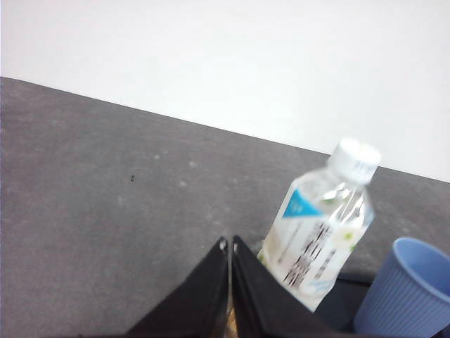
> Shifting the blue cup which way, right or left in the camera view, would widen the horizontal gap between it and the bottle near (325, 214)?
Right.
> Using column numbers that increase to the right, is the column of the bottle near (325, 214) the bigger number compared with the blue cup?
No.
